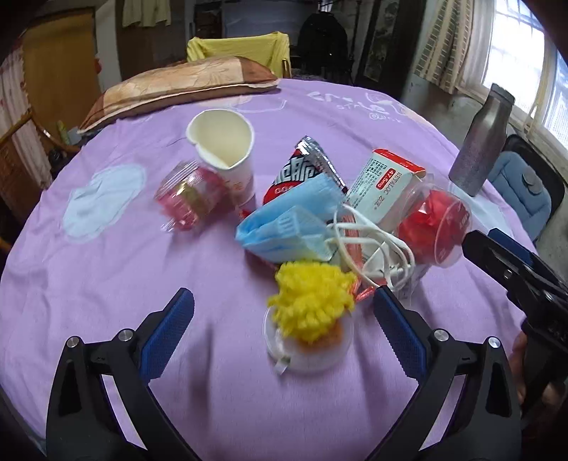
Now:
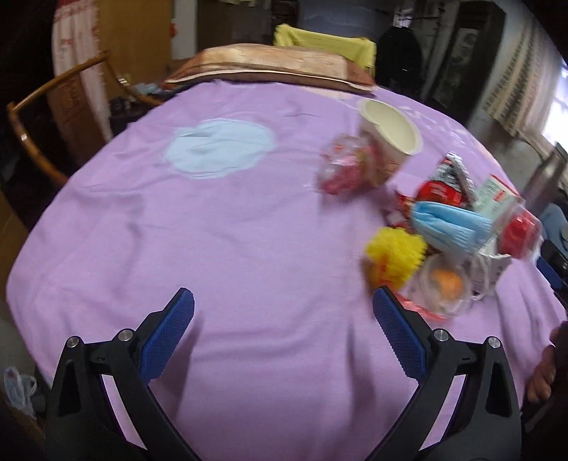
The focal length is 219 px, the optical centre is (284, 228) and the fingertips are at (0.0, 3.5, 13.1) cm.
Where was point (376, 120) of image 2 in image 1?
[196, 138]
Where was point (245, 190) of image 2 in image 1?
[110, 246]
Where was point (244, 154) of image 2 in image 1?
[115, 205]
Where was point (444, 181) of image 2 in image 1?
[294, 179]
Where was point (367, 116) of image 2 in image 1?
[189, 137]
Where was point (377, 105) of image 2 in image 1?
[203, 120]
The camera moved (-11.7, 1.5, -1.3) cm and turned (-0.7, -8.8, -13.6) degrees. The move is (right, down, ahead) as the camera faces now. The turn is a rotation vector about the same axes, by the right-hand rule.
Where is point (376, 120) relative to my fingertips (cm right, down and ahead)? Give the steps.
Same point in image 1: (196, 138)
Lens distortion: too large to triangulate
Depth ≈ 19.8 cm
Right of the camera ≈ 9.8 cm
Down from the camera ≈ -11.6 cm
Offset = (right, down, depth) − fingertips = (9.8, -11.6, 19.8) − (0.0, 3.5, 13.1) = (9.8, -15.1, 6.7) cm
Would the fingertips close on that exact spot? no
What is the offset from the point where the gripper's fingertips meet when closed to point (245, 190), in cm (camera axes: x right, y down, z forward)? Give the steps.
Same point in image 1: (110, 246)
Lens distortion: too large to triangulate
Depth ≈ 21.8 cm
Right of the camera = (x − centre x) × depth ÷ focal length = (245 − 284) × 21.8 ÷ 219 = -3.9 cm
Down from the camera = (y − centre y) × depth ÷ focal length = (190 − 228) × 21.8 ÷ 219 = -3.8 cm
Offset = (right, down, depth) − fingertips = (-3.9, -3.8, 21.8) − (0.0, 3.5, 13.1) = (-3.9, -7.3, 8.7) cm
Would the fingertips close on that exact spot? no
